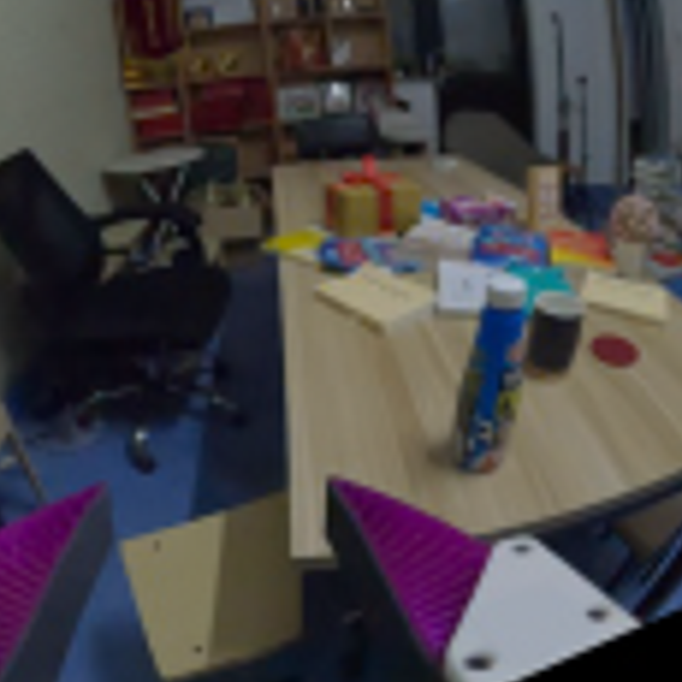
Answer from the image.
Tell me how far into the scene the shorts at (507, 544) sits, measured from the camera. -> I can't find the shorts in this picture.
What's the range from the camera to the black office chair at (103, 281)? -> Depth: 174 cm.
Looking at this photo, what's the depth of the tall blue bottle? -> Looks like 51 cm.
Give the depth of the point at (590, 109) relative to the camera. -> About 379 cm.
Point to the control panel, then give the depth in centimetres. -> I can't spot any control panel.
